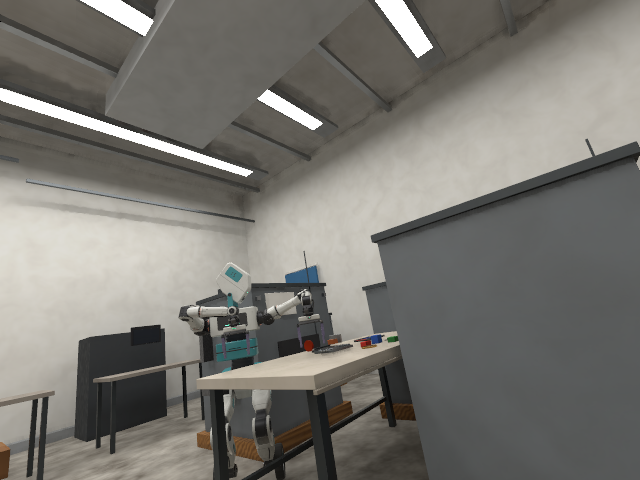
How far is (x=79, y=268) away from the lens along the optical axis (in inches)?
201.27

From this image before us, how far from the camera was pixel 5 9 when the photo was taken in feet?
10.46

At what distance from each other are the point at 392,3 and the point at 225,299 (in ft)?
12.30

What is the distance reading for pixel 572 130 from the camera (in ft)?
12.48

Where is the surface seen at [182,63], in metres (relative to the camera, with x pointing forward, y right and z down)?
(3.562, -1.601, -2.056)

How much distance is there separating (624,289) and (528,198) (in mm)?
422

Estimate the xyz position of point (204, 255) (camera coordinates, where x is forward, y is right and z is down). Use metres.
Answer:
(6.919, -2.614, 0.351)

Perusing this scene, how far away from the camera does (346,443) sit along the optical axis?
2.48m

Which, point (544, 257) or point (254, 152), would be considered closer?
point (544, 257)

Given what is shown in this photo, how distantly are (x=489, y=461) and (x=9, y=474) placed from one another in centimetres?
456.2

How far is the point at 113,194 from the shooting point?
5.45 metres

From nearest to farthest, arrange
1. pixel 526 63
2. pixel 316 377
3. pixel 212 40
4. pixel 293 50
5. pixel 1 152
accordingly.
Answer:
pixel 316 377, pixel 212 40, pixel 293 50, pixel 526 63, pixel 1 152

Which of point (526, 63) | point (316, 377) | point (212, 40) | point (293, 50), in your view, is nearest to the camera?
point (316, 377)

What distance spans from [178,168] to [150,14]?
3338 mm

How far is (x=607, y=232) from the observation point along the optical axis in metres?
1.04

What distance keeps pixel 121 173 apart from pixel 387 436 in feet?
21.17

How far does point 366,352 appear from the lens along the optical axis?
153.7 centimetres

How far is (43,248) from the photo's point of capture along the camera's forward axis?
15.874 ft

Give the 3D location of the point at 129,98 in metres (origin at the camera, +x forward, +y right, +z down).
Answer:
(3.921, -2.443, -1.815)

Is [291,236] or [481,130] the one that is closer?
[481,130]

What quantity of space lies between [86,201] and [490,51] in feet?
23.26

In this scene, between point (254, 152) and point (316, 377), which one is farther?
point (254, 152)

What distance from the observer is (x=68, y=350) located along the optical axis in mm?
4705
